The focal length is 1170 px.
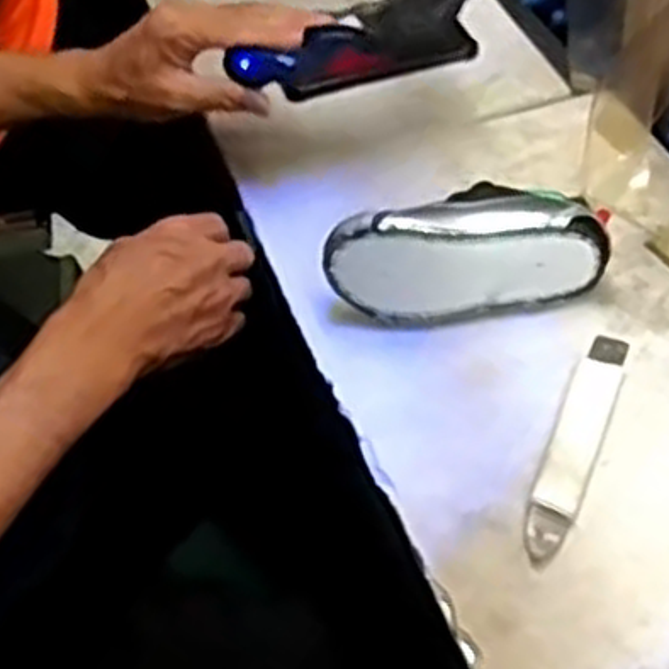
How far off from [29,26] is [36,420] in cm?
71.8

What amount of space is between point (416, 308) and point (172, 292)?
14.9 centimetres

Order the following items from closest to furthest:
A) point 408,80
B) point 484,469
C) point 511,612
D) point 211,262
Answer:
point 511,612 < point 484,469 < point 211,262 < point 408,80

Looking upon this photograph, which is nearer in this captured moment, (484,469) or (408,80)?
(484,469)

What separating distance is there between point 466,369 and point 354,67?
32.9 centimetres

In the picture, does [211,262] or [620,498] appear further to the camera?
[211,262]

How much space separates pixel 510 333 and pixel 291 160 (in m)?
0.254

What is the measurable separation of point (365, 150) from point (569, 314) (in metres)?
0.234

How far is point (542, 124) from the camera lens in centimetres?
88.1

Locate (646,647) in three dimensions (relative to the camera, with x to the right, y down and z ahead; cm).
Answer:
(15.3, 15.4, 55.8)

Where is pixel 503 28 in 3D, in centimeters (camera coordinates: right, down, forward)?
(14.4, -25.9, 98.9)

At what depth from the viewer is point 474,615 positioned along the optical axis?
587mm

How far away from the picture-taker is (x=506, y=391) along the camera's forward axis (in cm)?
68.9

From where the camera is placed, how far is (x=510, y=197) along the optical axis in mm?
721

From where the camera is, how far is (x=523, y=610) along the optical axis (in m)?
0.583

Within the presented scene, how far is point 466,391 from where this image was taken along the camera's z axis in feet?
2.278

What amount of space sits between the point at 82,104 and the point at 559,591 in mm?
481

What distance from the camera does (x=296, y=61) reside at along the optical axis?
797 mm

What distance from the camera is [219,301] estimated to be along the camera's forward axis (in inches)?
29.44

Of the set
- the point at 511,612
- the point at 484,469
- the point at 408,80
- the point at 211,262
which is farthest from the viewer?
the point at 408,80

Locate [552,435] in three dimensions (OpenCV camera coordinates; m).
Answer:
(0.124, 0.057, 0.652)

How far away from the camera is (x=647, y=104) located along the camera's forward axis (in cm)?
81.8

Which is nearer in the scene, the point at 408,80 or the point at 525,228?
the point at 525,228
